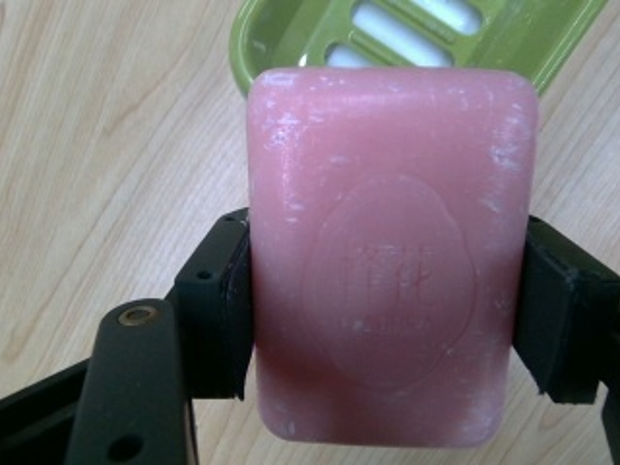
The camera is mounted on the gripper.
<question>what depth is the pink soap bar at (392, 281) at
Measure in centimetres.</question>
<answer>Estimated at 7.3 centimetres.</answer>
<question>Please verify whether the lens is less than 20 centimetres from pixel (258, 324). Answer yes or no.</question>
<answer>Yes.</answer>
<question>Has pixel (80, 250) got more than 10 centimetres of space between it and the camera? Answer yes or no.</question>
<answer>Yes.</answer>
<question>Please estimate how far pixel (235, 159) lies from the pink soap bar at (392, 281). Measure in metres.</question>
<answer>Straight line: 0.116 metres.</answer>
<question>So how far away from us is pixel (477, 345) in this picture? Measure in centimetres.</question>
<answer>7.5 centimetres, roughly.</answer>
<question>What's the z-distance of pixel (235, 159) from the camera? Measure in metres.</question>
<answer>Around 0.173 metres.</answer>
